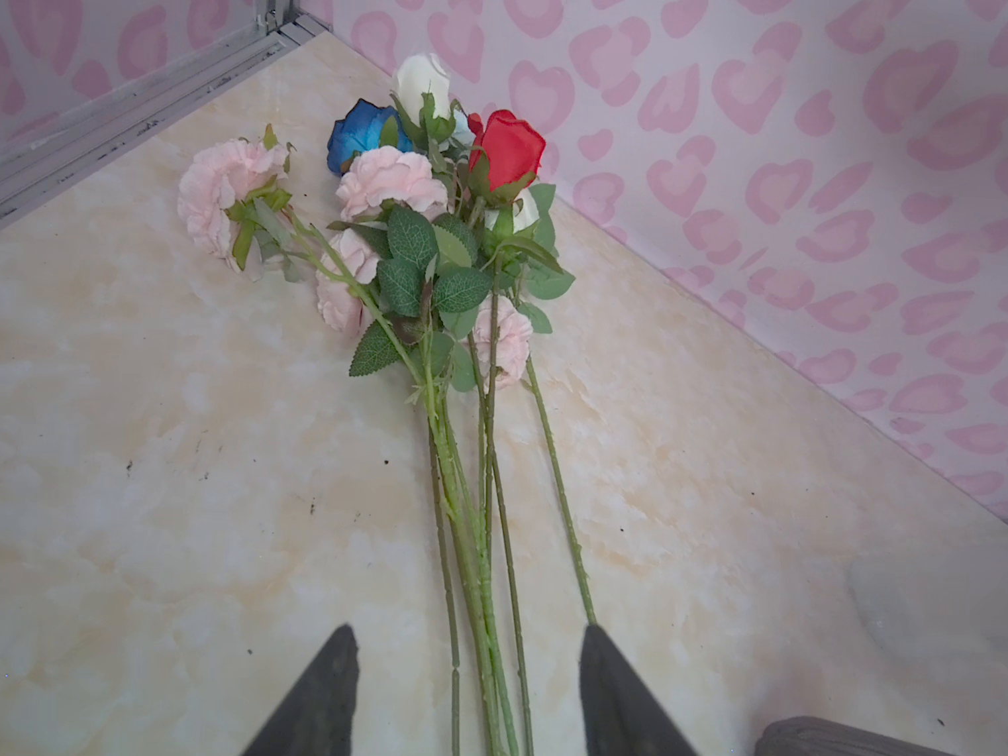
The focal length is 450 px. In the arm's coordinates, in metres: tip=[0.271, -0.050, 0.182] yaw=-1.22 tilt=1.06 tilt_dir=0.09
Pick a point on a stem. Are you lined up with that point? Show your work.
Stem: at (577, 556)
Going straight down, the gripper lands at: (318, 673)
Offset right in the image: about 0.166 m
Offset up in the image: about 0.068 m
Image right, in the arm's axes = (cos(yaw), sin(yaw)) = (cos(-1.22), sin(-1.22)) = (0.344, -0.939)
Image up, in the arm's axes = (-sin(yaw), cos(yaw)) = (0.939, 0.344)
Move = offset right * image right + offset up * image up = 0.166 * (0.344, -0.939) + 0.068 * (0.939, 0.344) = (0.121, -0.132) m
Target = tip + move = (0.271, -0.050) + (0.121, -0.132) = (0.392, -0.182) m
Length of the move = sqrt(0.121^2 + (-0.132)^2) = 0.179 m
Lined up (within 0.02 m)? 0.179 >= 0.02, so no
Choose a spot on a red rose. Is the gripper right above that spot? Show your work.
Red rose: at (510, 142)
Going straight down, the gripper lands at: (318, 673)
Offset right in the image: about 0.062 m
Offset up in the image: about 0.299 m
Image right, in the arm's axes = (cos(yaw), sin(yaw)) = (cos(-1.22), sin(-1.22)) = (0.344, -0.939)
Image up, in the arm's axes = (-sin(yaw), cos(yaw)) = (0.939, 0.344)
Move = offset right * image right + offset up * image up = 0.062 * (0.344, -0.939) + 0.299 * (0.939, 0.344) = (0.302, 0.045) m
Target = tip + move = (0.271, -0.050) + (0.302, 0.045) = (0.573, -0.005) m
Length of the move = sqrt(0.302^2 + 0.045^2) = 0.305 m
Lined up (within 0.02 m)? 0.305 >= 0.02, so no
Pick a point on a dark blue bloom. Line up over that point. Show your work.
Dark blue bloom: at (356, 134)
Going straight down, the gripper lands at: (318, 673)
Offset right in the image: about -0.035 m (measured parallel to the ground, though from here the point appears right of the landing spot)
Offset up in the image: about 0.346 m
Image right, in the arm's axes = (cos(yaw), sin(yaw)) = (cos(-1.22), sin(-1.22)) = (0.344, -0.939)
Image up, in the arm's axes = (-sin(yaw), cos(yaw)) = (0.939, 0.344)
Move = offset right * image right + offset up * image up = -0.035 * (0.344, -0.939) + 0.346 * (0.939, 0.344) = (0.313, 0.152) m
Target = tip + move = (0.271, -0.050) + (0.313, 0.152) = (0.584, 0.102) m
Length of the move = sqrt(0.313^2 + 0.152^2) = 0.348 m
Lined up already (within 0.02 m)? 0.348 >= 0.02, so no
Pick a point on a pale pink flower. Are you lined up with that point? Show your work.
Pale pink flower: at (387, 172)
Going straight down, the gripper lands at: (318, 673)
Offset right in the image: about -0.015 m (measured parallel to the ground, though from here the point appears right of the landing spot)
Offset up in the image: about 0.253 m
Image right, in the arm's axes = (cos(yaw), sin(yaw)) = (cos(-1.22), sin(-1.22)) = (0.344, -0.939)
Image up, in the arm's axes = (-sin(yaw), cos(yaw)) = (0.939, 0.344)
Move = offset right * image right + offset up * image up = -0.015 * (0.344, -0.939) + 0.253 * (0.939, 0.344) = (0.232, 0.101) m
Target = tip + move = (0.271, -0.050) + (0.232, 0.101) = (0.503, 0.051) m
Length of the move = sqrt(0.232^2 + 0.101^2) = 0.253 m
Lined up (within 0.02 m)? 0.253 >= 0.02, so no
